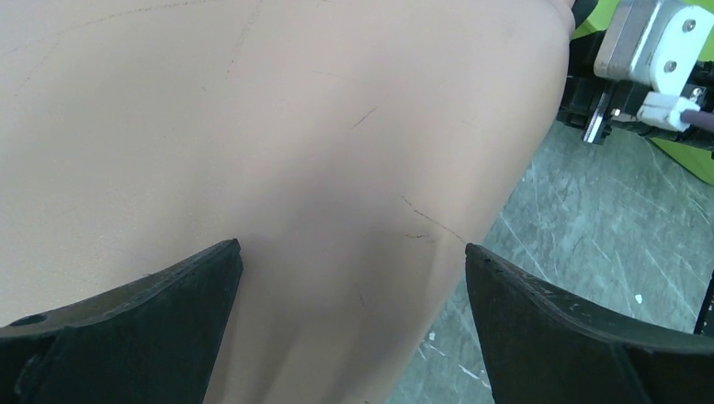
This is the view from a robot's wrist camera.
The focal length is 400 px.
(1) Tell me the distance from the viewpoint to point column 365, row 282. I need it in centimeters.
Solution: Approximately 16.3 centimeters.
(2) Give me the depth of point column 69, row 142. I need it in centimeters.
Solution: Approximately 15.6 centimeters.
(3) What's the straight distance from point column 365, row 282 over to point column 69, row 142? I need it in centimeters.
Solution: Approximately 12.9 centimeters.
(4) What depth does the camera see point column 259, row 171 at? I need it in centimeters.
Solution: Approximately 16.6 centimeters.
